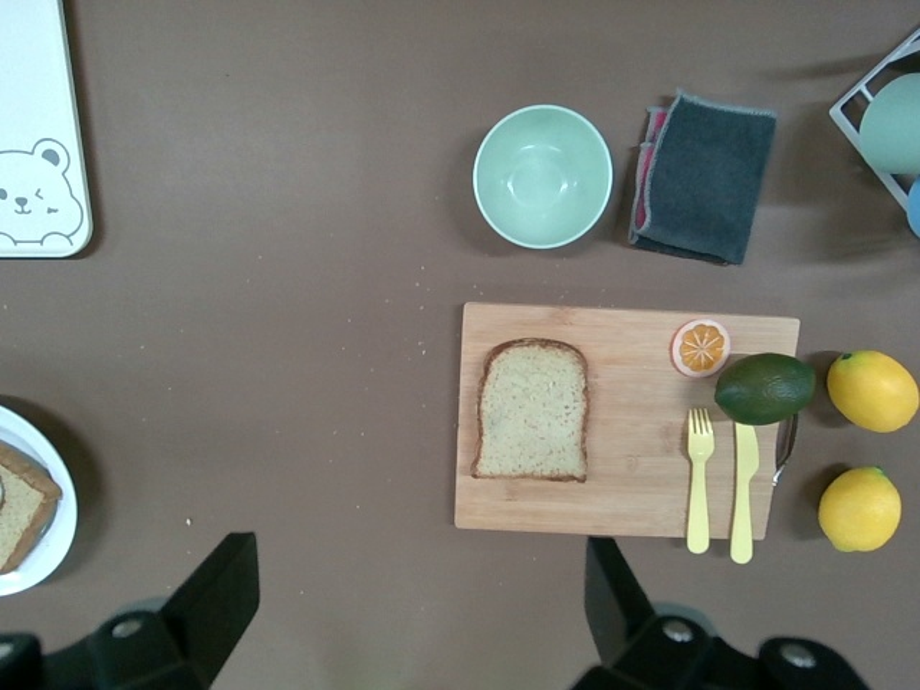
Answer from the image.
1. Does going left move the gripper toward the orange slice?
no
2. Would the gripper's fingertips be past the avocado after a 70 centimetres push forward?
yes
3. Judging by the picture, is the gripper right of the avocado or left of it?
left
